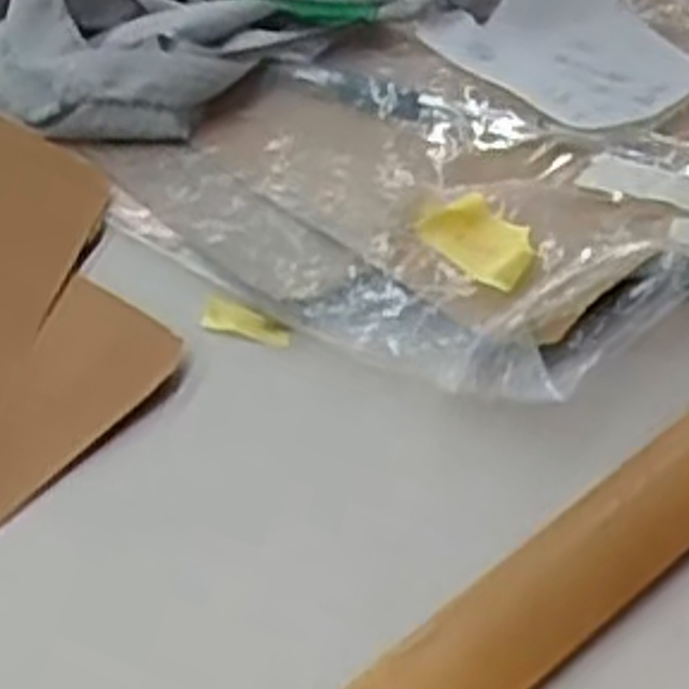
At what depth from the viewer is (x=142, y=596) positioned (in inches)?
14.11

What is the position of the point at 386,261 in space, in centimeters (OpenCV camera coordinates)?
(1.3, -2.6, 42.7)

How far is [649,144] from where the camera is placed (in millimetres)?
463

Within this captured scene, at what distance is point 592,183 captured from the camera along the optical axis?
45.2 centimetres

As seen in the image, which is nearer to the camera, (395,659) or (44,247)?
(395,659)

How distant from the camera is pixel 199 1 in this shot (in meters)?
0.52

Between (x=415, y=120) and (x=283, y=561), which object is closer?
(x=283, y=561)

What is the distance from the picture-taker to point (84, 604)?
1.166ft

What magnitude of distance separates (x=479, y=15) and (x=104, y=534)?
272mm

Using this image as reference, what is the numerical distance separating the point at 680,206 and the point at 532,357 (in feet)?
0.26

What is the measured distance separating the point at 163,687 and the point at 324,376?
0.11m

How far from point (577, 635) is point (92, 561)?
0.413 feet

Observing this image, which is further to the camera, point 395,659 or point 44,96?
point 44,96

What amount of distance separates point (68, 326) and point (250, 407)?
70 millimetres

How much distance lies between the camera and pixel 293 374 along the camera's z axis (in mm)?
408

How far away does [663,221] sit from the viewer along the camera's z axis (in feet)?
1.39

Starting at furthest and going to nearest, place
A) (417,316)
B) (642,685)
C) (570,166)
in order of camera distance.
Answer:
1. (570,166)
2. (417,316)
3. (642,685)

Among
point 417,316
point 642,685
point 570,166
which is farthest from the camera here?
point 570,166

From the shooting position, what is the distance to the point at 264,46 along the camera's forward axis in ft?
1.66

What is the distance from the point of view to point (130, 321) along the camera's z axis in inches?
16.90

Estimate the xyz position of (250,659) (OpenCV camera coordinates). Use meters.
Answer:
(-0.023, 0.077, 0.345)

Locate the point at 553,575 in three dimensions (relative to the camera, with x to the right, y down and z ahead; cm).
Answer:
(5.4, 5.9, 35.8)

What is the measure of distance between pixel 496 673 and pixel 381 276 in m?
0.13
